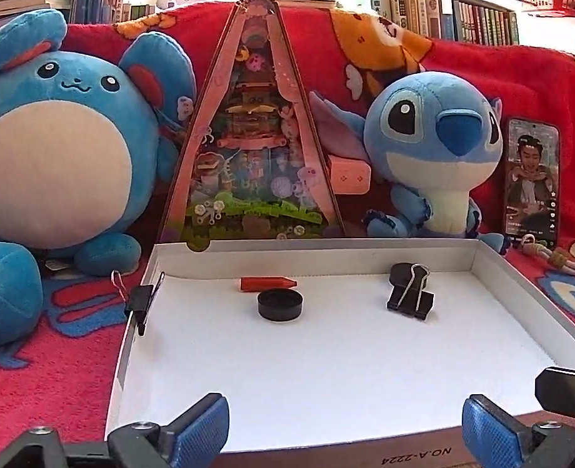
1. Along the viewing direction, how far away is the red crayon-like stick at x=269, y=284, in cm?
37.4 centimeters from the camera.
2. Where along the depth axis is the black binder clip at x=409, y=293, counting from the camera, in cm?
Approximately 36.0 centimeters.
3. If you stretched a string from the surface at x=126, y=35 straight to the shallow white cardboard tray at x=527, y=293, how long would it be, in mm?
They're about 437 millimeters apart.
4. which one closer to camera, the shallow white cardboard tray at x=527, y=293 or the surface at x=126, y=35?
The shallow white cardboard tray at x=527, y=293 is closest.
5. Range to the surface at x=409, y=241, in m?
It's roughly 0.409 meters from the lens.
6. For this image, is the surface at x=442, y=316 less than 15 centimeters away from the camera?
no
